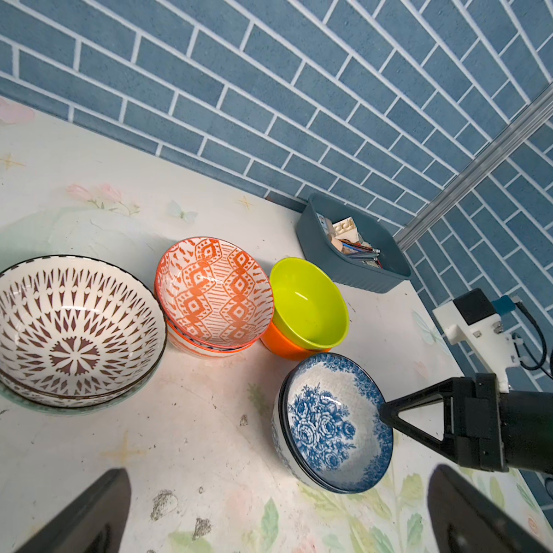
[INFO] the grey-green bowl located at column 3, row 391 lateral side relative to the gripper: Left.
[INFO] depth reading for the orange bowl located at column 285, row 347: 13.6 inches.
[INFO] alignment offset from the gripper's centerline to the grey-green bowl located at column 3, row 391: 6.4 inches to the left, 1.6 inches down.
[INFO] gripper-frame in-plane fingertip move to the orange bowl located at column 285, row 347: 0.4 inches to the right, 4.6 inches down.
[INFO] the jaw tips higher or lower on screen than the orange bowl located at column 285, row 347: Lower.
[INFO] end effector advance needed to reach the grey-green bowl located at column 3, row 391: 3.0 inches.
